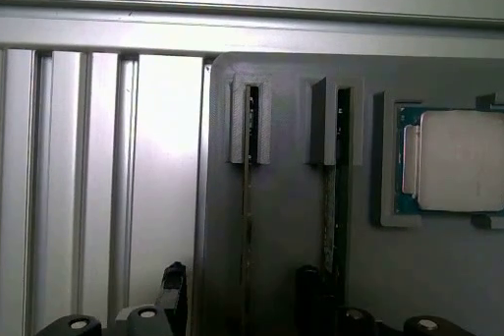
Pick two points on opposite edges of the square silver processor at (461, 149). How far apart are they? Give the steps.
True span ~ 4.2 cm
Edges: (458, 211), (463, 110)
Span in pixels = sqrt((463 - 458)**2 + (211 - 110)**2) = 101 px
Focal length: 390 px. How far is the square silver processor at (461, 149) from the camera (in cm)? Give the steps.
Depth = focal length * true span / span in pixels = 390 * 4.2 / 101 = 16.2 cm
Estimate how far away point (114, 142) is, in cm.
17.9
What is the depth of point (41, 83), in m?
0.180
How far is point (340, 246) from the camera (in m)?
0.157
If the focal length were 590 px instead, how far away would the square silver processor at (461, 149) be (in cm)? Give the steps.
Depth = focal length * true span / span in pixels = 590 * 4.2 / 101 = 24.5 cm
